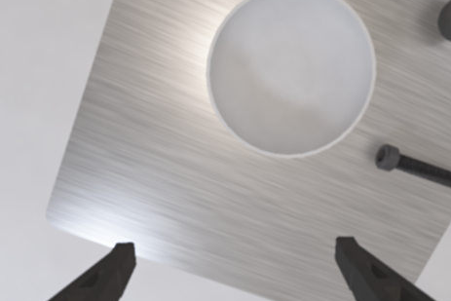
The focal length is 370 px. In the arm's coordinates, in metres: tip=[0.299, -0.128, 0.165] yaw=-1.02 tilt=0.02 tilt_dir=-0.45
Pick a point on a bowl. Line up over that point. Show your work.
Bowl: pixel (290, 70)
Going straight down, the gripper lands at: (231, 133)
Offset right in the image ≈ 0.054 m
Offset up in the image ≈ 0.049 m
Image right, in the arm's axes = (cos(yaw), sin(yaw)) = (cos(-1.02), sin(-1.02)) = (0.523, -0.852)
Image up, in the arm's axes = (-sin(yaw), cos(yaw)) = (0.852, 0.523)
Move = offset right · image right + offset up · image up = 0.054 · (0.523, -0.852) + 0.049 · (0.852, 0.523) = (0.070, -0.020) m
New position = tip + move = (0.299, -0.128) + (0.070, -0.020) = (0.369, -0.148) m
Length of the move = √(0.070² + (-0.020)²) = 0.073 m
Lined up before moving (within 0.02 m)? 0.073 ≥ 0.02, so no
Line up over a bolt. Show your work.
Bolt: pixel (420, 169)
Going straight down, the gripper lands at: (231, 133)
Offset right in the image ≈ 0.175 m
Offset up in the image ≈ -0.040 m
Image right, in the arm's axes = (cos(yaw), sin(yaw)) = (cos(-1.02), sin(-1.02)) = (0.523, -0.852)
Image up, in the arm's axes = (-sin(yaw), cos(yaw)) = (0.852, 0.523)
Move = offset right · image right + offset up · image up = 0.175 · (0.523, -0.852) + (-0.040) · (0.852, 0.523) = (0.057, -0.170) m
New position = tip + move = (0.299, -0.128) + (0.057, -0.170) = (0.356, -0.298) m
Length of the move = √(0.057² + (-0.170)²) = 0.179 m
Lined up before moving (within 0.02 m)? 0.179 ≥ 0.02, so no
